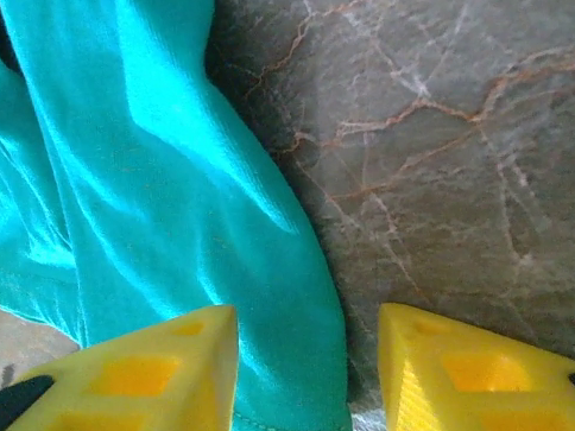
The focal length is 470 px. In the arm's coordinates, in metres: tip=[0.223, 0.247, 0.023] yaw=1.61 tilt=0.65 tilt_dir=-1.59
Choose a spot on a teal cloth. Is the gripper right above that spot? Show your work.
Teal cloth: at (122, 207)
Going straight down, the gripper lands at: (317, 315)
Gap right in the image: about -0.058 m
Gap up in the image: about 0.007 m
Image right, in the arm's axes = (cos(yaw), sin(yaw)) = (cos(1.61), sin(1.61)) = (-0.039, 0.999)
Image up, in the arm's axes = (-sin(yaw), cos(yaw)) = (-0.999, -0.039)
Move = gap right * image right + gap up * image up = -0.058 * (-0.039, 0.999) + 0.007 * (-0.999, -0.039) = (-0.005, -0.058) m
Goal = tip + move = (0.223, 0.247) + (-0.005, -0.058) = (0.218, 0.189) m
Distance to move = sqrt((-0.005)^2 + (-0.058)^2) = 0.058 m
Lined up (within 0.02 m)? 0.058 >= 0.02, so no
